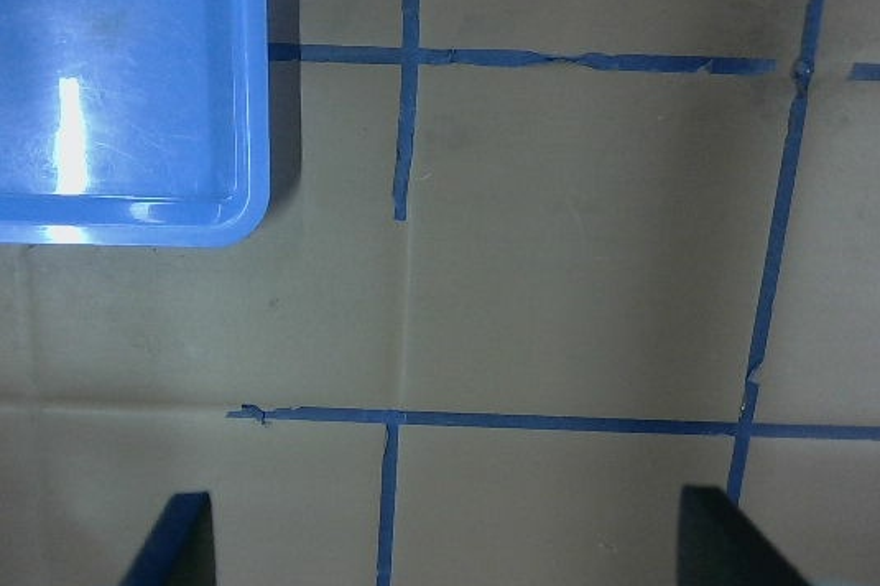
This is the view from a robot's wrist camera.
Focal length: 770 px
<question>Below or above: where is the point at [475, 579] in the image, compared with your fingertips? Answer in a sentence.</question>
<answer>The point at [475, 579] appears below the fingertips in the image.</answer>
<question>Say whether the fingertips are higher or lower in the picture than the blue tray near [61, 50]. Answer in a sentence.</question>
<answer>In the picture, the fingertips appear lower than the blue tray near [61, 50].</answer>
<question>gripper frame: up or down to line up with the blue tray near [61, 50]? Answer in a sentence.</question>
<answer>For pointing at the blue tray near [61, 50], the required vertical shift in the gripper's frame is up.</answer>
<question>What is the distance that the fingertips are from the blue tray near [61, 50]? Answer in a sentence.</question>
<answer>Right now, the blue tray is 15.8 inches from the gripper tips.</answer>
